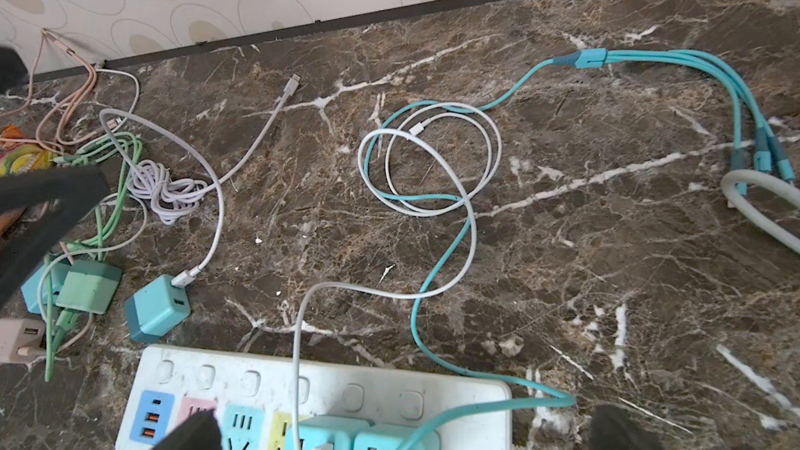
[request] For the white power strip and the loose teal plug to be equally far from the camera by moving only the white power strip, should the white power strip go toward the camera or away from the camera?
[reply] away from the camera
[request] Drawing a vertical divider line midway between the loose teal plug and the white power strip, which side of it is the white power strip on, left or right?
[reply] right
[request] A hand reaching in from which edge of the photo is more likely to knock the loose teal plug, right or left?
[reply] left
[request] To make the loose teal plug as far from the camera as the white power strip, which way would the loose teal plug need to move, away from the camera or toward the camera?
[reply] toward the camera
[request] With y pointing up, when moving the mouse from the loose teal plug to the white power strip, is the vertical offset negative or positive?
[reply] negative
[request] If you convert top-origin pixel y to y-up coordinates using y' = height - y, which has the smaller y', the white power strip or the loose teal plug?
[reply] the white power strip
